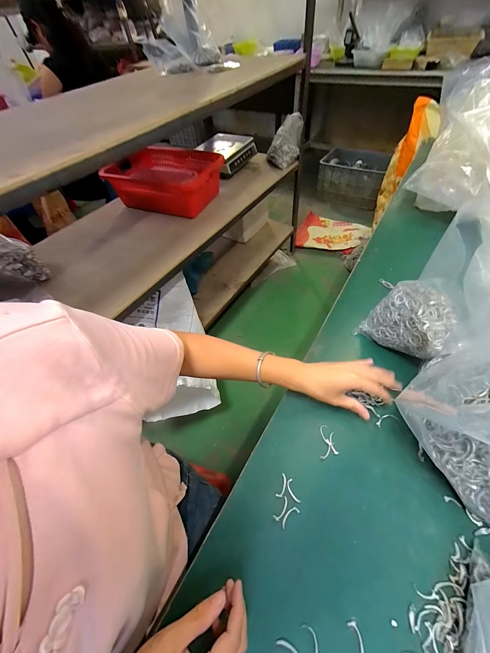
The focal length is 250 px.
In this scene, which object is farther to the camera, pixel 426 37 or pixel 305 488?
pixel 426 37

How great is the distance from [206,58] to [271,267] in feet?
3.35

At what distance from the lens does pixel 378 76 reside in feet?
5.49

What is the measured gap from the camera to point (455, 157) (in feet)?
1.99

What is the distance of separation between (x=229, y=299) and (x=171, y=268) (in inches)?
17.66

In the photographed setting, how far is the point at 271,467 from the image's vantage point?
14.43 inches

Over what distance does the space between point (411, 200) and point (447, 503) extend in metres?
0.77

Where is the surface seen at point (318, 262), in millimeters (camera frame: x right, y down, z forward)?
(496, -435, 1679)

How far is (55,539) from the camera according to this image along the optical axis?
163mm

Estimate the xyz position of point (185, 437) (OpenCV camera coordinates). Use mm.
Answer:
(-258, 478, 1071)

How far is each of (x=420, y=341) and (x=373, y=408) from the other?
0.422ft

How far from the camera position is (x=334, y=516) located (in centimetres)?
32.8

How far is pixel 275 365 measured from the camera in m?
0.39

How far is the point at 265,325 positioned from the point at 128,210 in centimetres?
92.2

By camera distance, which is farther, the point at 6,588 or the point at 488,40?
the point at 488,40

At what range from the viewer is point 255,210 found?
1442 mm

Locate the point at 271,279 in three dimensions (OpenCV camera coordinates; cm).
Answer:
(17.6, -31.0, 165.0)

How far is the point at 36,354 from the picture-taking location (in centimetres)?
17.0

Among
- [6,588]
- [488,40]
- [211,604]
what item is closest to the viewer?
[6,588]

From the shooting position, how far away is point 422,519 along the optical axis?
325 millimetres

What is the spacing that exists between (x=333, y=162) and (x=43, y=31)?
2205 millimetres

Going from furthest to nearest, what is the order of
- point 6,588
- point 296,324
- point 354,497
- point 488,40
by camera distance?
point 488,40
point 296,324
point 354,497
point 6,588
